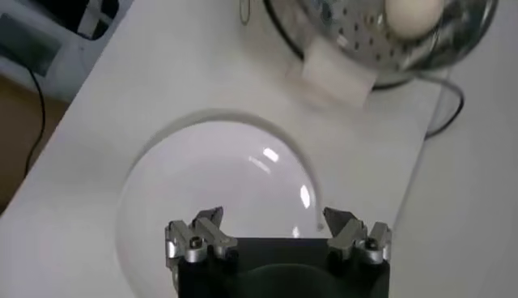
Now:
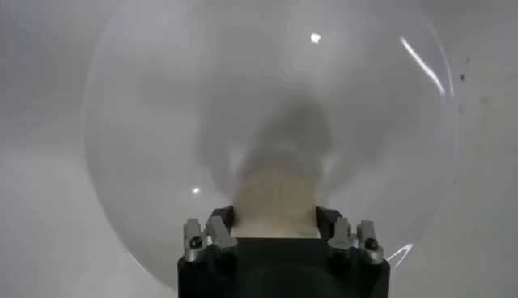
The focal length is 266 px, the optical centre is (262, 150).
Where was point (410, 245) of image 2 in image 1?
out of view
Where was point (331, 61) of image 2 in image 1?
[261, 189]
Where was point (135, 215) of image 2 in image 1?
[127, 254]
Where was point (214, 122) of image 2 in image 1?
[190, 209]
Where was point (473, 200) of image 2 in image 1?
hidden
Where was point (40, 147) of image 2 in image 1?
[81, 202]
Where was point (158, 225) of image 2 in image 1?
[139, 262]
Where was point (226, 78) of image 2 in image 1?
[203, 186]
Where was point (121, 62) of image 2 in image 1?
[147, 167]
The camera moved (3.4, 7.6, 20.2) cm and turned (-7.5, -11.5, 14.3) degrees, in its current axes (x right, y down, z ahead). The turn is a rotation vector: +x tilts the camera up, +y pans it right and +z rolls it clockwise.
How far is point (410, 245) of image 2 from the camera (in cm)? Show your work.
Same point in image 1: out of view, so can't triangulate
Depth ≈ 25.6 cm
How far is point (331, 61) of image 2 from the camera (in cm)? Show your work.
Same point in image 1: (261, 189)
Lens distortion: small
Corrected for the turn = (261, 189) rotated by (7.5, 11.5, -14.3) degrees = (320, 147)
Disparity in y = 147 - 61 = 86 px
Pixels from centre = 147 - 150 = -3 px
Depth = (focal length × move down - pixels from centre × move ahead) / disparity = (266 × 7.6 - (-3) × 20.2) / 86 = (2021.6 - (-60.6)) / 86 = 2082.2 / 86 = 24.2 cm
